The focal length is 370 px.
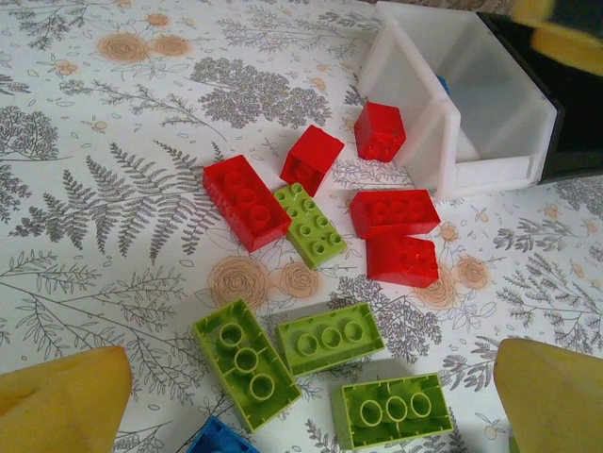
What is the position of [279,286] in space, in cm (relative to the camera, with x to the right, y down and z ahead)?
(-1.7, 4.0, 24.6)

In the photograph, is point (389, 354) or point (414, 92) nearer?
point (389, 354)

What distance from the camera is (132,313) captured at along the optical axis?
212 mm

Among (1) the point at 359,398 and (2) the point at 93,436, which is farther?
(1) the point at 359,398

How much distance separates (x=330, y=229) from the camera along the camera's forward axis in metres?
0.27

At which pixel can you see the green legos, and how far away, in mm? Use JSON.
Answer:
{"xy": [330, 337], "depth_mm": 229}

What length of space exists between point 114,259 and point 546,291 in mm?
338

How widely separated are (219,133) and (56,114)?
117 millimetres

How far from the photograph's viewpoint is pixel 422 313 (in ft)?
0.87

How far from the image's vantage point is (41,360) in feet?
0.62

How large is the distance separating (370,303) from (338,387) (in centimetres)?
7.1

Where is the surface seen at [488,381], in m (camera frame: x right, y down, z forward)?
(0.128, 0.107, 0.253)

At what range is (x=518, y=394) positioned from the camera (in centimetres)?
8.4

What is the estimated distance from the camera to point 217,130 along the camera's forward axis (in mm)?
300

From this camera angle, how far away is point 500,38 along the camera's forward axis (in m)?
0.35

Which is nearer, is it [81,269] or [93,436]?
[93,436]

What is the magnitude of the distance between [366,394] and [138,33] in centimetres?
35.4

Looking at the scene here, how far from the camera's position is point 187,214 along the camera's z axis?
25.5 centimetres
